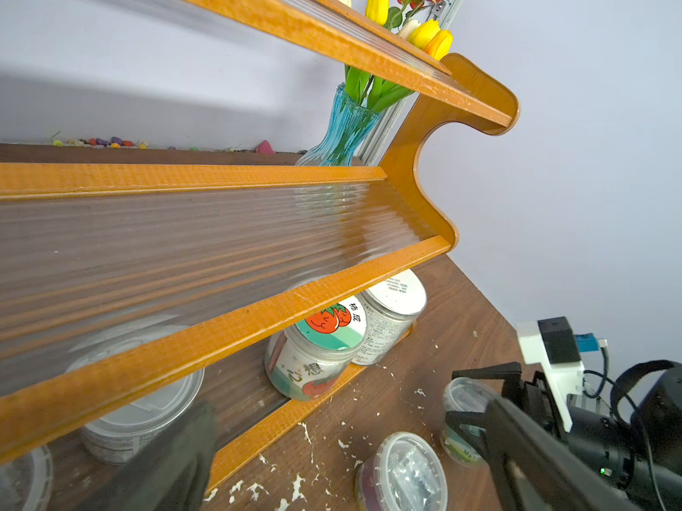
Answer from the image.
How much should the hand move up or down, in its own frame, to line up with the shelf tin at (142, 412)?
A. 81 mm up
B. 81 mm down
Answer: B
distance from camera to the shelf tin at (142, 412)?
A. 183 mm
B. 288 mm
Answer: A
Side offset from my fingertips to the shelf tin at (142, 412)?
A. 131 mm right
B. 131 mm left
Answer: B
